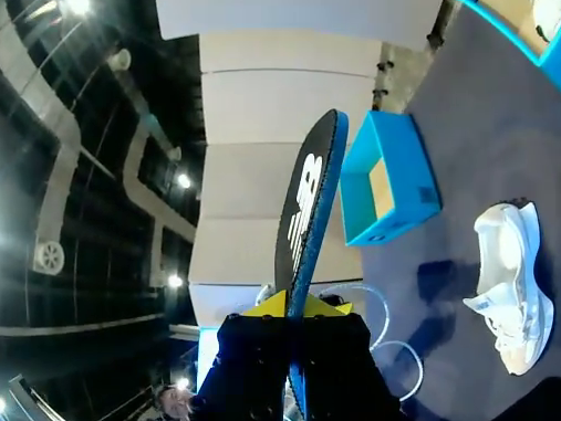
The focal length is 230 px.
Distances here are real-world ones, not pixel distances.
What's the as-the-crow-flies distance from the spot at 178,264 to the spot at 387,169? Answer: The distance separating the spot at 178,264 and the spot at 387,169 is roughly 5.54 m.
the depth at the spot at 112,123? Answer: The camera is separated from the spot at 112,123 by 3.26 m.
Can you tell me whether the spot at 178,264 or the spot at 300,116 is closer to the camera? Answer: The nearer to the camera, of the spot at 178,264 and the spot at 300,116, is the spot at 300,116.
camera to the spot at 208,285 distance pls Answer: Looking through the camera, the spot at 208,285 is about 1.81 m away.
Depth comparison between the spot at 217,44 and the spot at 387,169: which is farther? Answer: Between the spot at 217,44 and the spot at 387,169, the one lying at greater depth is the spot at 217,44.
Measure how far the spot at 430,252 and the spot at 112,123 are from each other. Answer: The estimated distance from the spot at 112,123 to the spot at 430,252 is 4.78 m.
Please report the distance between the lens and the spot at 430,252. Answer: The estimated depth of the spot at 430,252 from the camera is 0.51 m.
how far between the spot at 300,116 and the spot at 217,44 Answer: Taking depth into account, the spot at 300,116 and the spot at 217,44 are 1.13 m apart.
